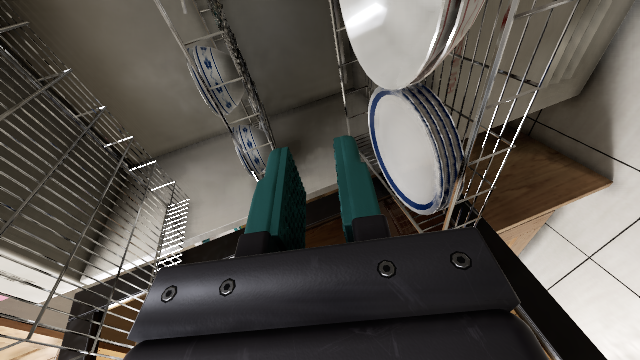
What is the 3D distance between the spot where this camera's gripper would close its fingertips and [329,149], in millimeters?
468

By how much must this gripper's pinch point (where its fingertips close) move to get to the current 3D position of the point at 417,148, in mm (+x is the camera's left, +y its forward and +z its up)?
(-134, 191, 37)

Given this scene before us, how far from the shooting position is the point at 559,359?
0.299 meters

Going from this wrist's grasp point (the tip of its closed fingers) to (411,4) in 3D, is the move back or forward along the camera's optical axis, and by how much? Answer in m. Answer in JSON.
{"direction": "forward", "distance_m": 0.109}

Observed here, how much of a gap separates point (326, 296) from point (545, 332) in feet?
1.408

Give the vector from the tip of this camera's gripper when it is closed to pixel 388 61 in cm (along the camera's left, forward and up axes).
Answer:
(-7.6, 12.9, 12.4)

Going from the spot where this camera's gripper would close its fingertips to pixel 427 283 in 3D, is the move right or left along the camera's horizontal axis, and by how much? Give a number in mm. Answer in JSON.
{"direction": "right", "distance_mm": 26}

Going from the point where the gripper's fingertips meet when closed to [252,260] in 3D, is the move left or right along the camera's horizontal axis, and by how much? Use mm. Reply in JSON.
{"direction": "left", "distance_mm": 19}

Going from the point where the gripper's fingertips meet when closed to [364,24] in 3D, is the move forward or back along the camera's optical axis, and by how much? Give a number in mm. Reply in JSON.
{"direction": "forward", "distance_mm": 144}

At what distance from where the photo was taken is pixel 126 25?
0.537m

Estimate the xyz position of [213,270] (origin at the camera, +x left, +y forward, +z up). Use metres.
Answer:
(0.031, 0.070, -0.027)

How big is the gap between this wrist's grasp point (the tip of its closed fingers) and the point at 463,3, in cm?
13.4

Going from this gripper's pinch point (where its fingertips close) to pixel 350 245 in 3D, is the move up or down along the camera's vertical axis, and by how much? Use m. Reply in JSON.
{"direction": "down", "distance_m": 0.025}

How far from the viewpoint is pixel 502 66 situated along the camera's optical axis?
44.2cm

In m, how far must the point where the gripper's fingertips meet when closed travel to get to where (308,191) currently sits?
0.378

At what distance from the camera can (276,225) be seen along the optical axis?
0.281 feet

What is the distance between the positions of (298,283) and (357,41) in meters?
0.295

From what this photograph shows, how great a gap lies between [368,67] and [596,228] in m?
0.825

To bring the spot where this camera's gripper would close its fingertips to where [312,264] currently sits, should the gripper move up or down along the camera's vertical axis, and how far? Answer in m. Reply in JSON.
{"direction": "down", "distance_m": 0.029}

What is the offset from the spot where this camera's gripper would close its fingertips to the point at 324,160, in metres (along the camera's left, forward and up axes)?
(-0.012, 0.436, 0.041)
